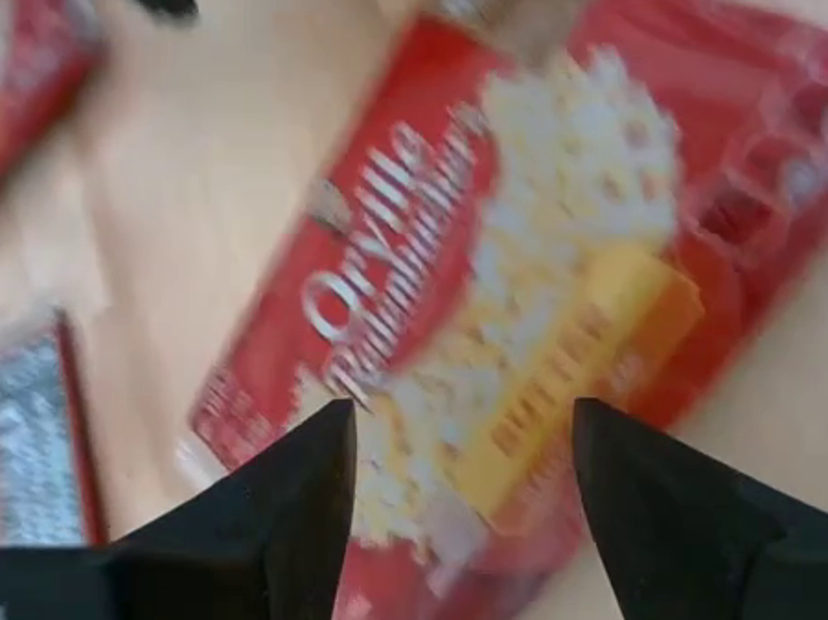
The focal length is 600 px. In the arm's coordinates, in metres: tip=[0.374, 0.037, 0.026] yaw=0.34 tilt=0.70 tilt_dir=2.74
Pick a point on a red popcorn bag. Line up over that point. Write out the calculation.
Red popcorn bag: at (622, 142)
Where the gripper would land: (505, 414)
Gap right in the image ≈ 0.025 m
Gap up in the image ≈ 0.053 m
Image right, in the arm's axes = (cos(yaw), sin(yaw)) = (cos(0.34), sin(0.34)) = (0.943, 0.333)
Image up, in the arm's axes = (-sin(yaw), cos(yaw)) = (-0.333, 0.943)
Move = gap right × image right + gap up × image up = 0.025 × (0.943, 0.333) + 0.053 × (-0.333, 0.943) = (0.006, 0.058) m
New position = tip + move = (0.374, 0.037) + (0.006, 0.058) = (0.380, 0.095) m
Length of the move = √(0.006² + 0.058²) = 0.058 m
Lined up to begin with (within 0.02 m)? 0.058 ≥ 0.02, so no
